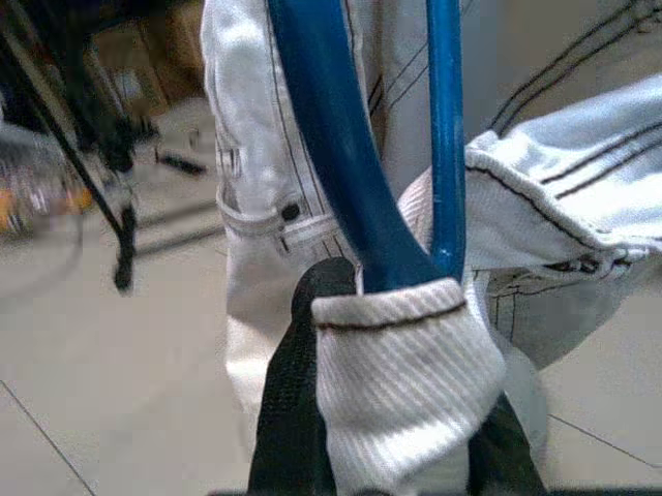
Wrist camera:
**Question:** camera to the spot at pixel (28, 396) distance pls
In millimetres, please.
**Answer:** 883 millimetres or so.

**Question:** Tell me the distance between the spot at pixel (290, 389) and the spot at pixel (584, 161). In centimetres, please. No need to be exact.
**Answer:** 8 centimetres or so.

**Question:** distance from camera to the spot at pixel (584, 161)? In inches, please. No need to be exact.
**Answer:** 4 inches or so.

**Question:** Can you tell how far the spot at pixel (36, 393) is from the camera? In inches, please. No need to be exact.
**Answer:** It's 35 inches away.

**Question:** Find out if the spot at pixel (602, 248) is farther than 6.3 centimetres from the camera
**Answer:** yes

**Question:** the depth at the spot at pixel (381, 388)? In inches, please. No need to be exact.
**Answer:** 2 inches, roughly.

